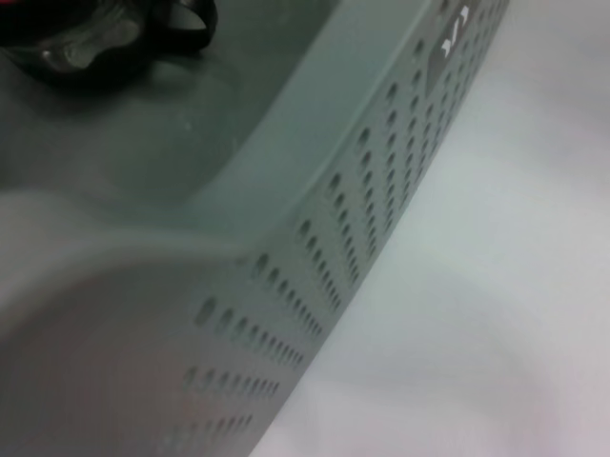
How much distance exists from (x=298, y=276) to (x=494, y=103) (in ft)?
0.486

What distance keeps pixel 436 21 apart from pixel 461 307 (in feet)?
0.407

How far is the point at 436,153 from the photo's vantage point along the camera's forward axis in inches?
8.52

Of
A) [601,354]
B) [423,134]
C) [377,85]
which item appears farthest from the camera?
[601,354]

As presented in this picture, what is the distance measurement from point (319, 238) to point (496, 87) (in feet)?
0.489

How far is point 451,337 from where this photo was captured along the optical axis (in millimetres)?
208

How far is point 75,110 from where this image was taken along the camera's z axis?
25.3 cm

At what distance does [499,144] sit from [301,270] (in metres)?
0.138

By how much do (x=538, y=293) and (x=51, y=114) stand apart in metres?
0.211

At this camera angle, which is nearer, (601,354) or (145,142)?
(601,354)

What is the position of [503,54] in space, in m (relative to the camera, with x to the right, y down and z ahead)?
(0.083, -0.072, 0.237)

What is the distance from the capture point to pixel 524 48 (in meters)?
0.237

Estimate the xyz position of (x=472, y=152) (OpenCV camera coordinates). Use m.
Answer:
(0.067, -0.031, 0.227)

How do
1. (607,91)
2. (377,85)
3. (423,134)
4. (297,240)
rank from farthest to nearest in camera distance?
(607,91)
(423,134)
(297,240)
(377,85)

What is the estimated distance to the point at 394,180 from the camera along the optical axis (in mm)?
155

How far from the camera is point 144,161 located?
0.794 feet

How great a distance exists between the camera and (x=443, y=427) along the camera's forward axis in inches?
7.89

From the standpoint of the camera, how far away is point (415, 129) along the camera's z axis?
145 millimetres

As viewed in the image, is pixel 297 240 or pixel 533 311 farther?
pixel 533 311

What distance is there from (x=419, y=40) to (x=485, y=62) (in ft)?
0.470

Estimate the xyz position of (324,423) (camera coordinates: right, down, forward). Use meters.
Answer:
(0.009, 0.067, 0.205)

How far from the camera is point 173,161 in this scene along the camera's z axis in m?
0.240
